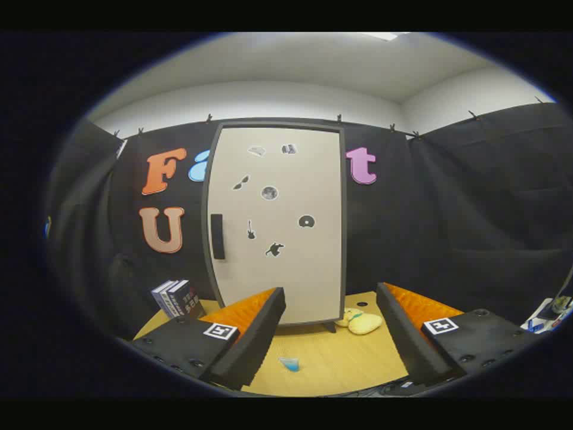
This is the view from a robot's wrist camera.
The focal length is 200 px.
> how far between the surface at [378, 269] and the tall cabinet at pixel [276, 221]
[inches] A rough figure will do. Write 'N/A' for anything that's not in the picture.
34
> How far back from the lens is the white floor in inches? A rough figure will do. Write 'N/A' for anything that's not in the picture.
N/A
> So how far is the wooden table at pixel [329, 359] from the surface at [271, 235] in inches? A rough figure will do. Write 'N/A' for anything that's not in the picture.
20
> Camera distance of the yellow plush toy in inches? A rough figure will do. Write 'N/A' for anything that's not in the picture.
24
